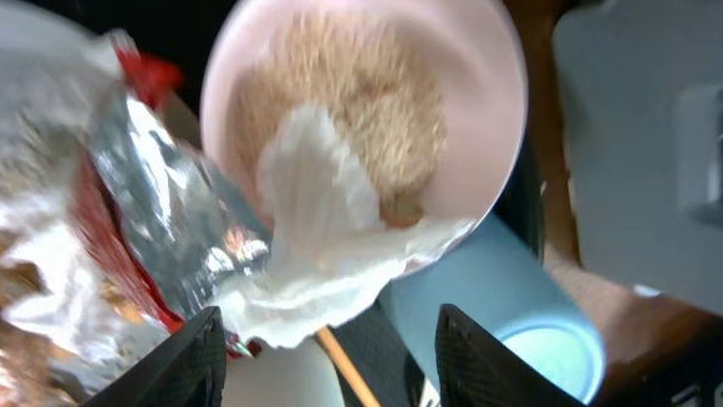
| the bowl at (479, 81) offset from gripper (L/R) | right by 2.4 inches |
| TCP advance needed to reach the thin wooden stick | 2.9 inches |
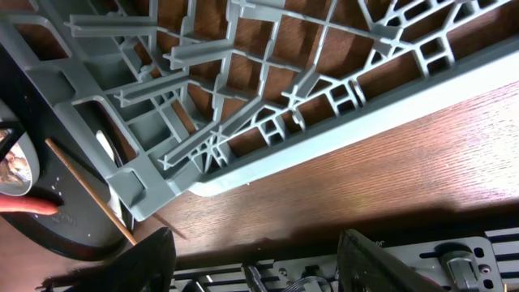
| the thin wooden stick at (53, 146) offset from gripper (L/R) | left by 11.3 inches |
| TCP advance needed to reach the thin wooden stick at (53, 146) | 10.2 inches |
